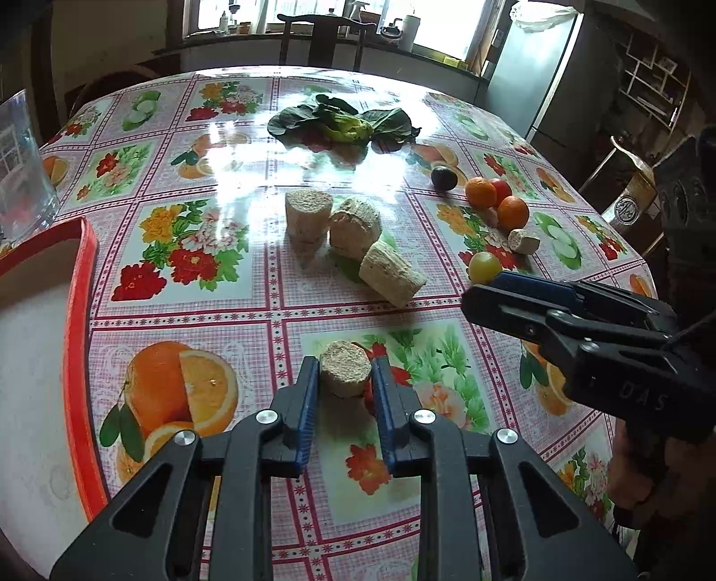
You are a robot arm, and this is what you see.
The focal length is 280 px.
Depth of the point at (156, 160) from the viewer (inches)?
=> The depth is 8.4 in.
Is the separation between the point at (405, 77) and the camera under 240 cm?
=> Yes
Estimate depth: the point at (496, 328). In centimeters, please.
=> Close to 11.1 cm.
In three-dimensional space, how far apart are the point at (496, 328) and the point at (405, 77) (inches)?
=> They're about 64.4 in apart.
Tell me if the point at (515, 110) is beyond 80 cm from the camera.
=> Yes
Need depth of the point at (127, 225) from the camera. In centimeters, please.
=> Around 16.4 cm.
